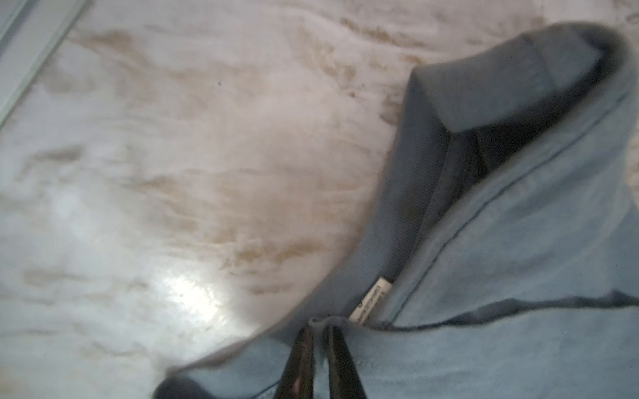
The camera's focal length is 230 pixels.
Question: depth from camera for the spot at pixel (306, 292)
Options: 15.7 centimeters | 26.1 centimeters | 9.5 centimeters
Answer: 9.5 centimeters

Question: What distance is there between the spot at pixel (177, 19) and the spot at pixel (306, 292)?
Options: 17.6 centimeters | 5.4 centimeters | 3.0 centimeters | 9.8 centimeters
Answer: 9.8 centimeters

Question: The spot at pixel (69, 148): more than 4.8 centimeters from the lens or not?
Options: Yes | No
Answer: Yes

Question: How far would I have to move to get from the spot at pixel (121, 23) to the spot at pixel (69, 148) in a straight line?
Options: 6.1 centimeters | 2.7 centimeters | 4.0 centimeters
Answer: 4.0 centimeters

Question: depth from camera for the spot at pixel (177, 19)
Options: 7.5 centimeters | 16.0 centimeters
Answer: 7.5 centimeters

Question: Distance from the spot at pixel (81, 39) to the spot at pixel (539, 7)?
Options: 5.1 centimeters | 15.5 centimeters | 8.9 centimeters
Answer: 15.5 centimeters

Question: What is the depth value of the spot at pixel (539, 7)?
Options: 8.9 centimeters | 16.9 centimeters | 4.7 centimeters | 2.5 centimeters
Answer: 8.9 centimeters

